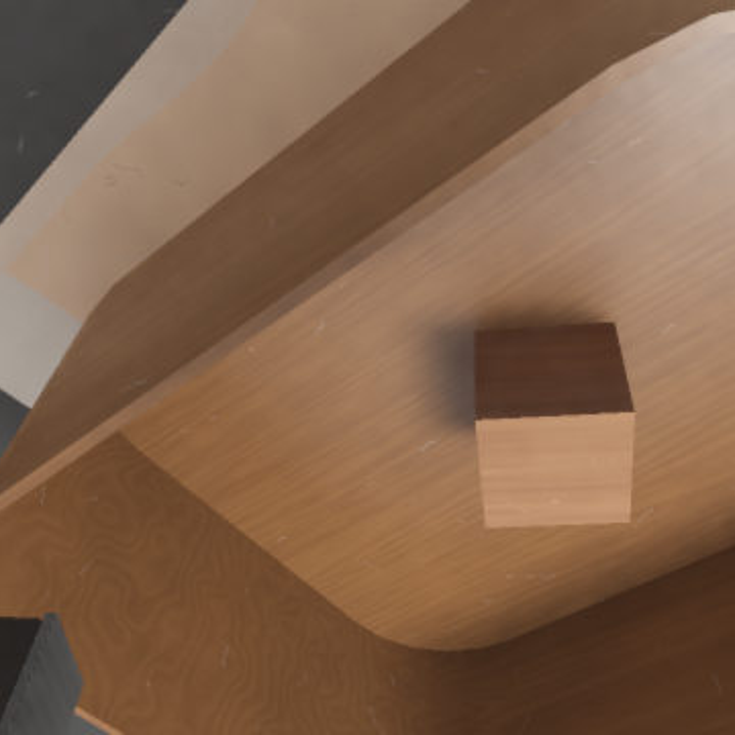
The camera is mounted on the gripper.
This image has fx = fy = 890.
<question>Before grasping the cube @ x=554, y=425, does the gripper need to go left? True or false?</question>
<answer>false</answer>
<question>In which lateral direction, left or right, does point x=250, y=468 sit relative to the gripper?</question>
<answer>It's left for point x=250, y=468.</answer>
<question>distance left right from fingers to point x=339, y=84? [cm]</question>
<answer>2.2cm to the left, roughly.</answer>
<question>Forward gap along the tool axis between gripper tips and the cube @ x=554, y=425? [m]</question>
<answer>0.090m forward.</answer>
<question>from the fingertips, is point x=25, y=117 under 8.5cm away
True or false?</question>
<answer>false</answer>
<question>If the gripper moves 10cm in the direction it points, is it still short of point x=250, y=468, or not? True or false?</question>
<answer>true</answer>
